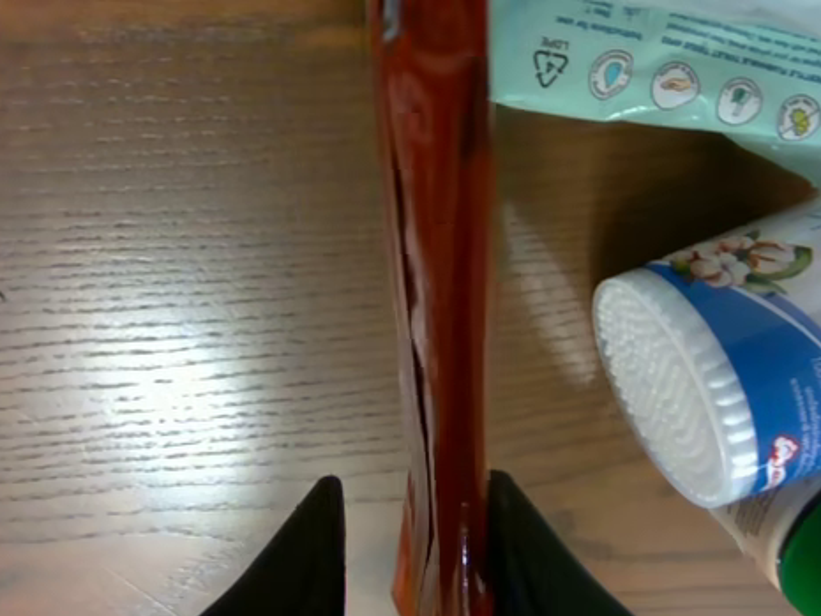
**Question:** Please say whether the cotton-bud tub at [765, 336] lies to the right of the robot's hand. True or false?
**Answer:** true

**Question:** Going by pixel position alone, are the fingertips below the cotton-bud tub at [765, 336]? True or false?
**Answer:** True.

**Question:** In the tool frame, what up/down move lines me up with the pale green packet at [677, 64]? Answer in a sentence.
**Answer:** You'd move 6.9 cm up.

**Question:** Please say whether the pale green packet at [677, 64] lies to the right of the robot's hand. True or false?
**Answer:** true

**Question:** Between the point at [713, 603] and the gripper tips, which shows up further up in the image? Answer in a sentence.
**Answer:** The gripper tips are further up in the image.

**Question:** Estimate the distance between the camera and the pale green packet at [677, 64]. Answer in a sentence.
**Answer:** Its depth is about 15.3 cm.

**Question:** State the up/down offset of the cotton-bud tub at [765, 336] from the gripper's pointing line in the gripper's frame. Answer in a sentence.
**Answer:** It's 0.6 cm up.

